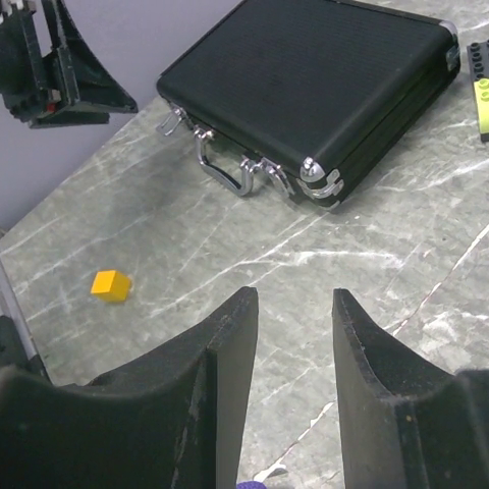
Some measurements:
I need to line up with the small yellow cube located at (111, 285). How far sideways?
left 19 cm
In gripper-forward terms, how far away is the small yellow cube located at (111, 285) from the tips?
17 cm
